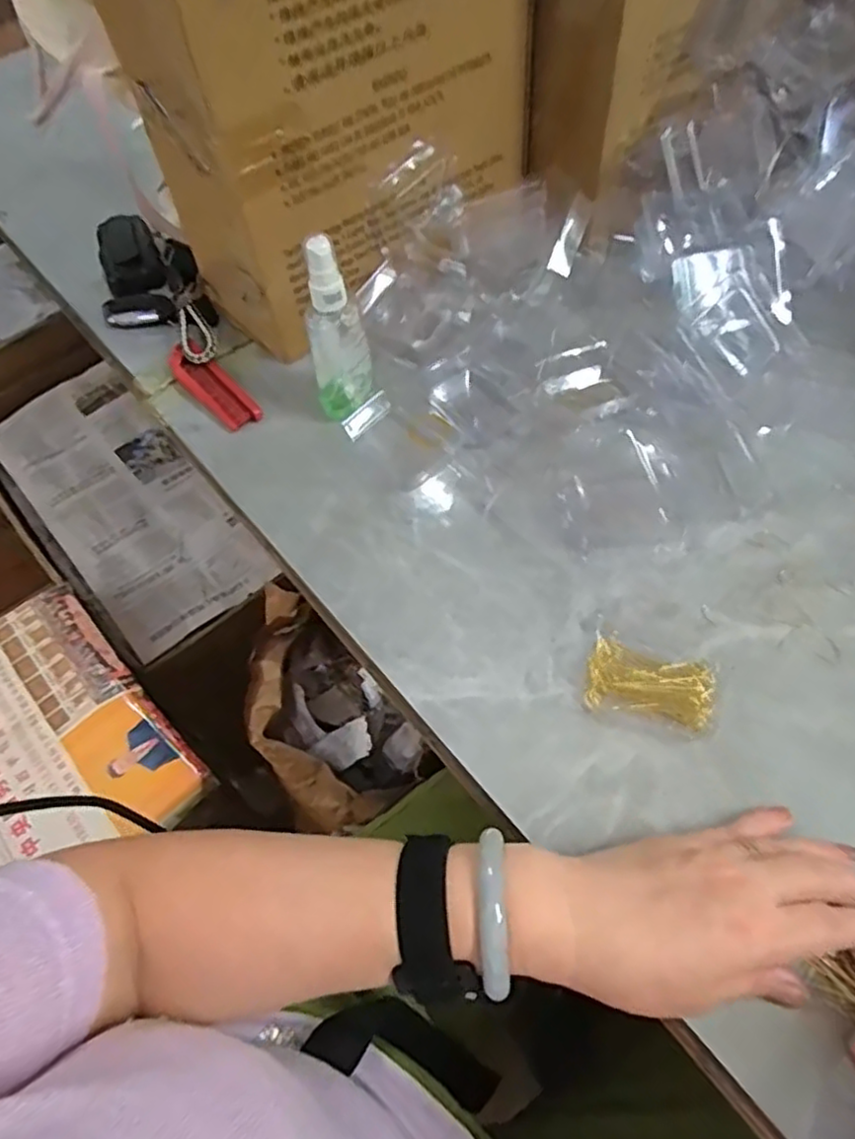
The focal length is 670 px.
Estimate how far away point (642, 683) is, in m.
0.379
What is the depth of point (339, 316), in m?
0.457
